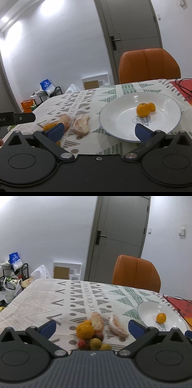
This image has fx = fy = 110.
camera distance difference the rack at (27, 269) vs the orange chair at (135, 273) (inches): 28
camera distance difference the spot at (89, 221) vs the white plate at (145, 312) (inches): 41
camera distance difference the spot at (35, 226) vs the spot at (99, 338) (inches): 42
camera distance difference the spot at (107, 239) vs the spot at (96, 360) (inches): 59
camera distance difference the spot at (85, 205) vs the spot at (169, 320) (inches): 36
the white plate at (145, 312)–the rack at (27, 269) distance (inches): 73
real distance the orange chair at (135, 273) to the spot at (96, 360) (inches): 35
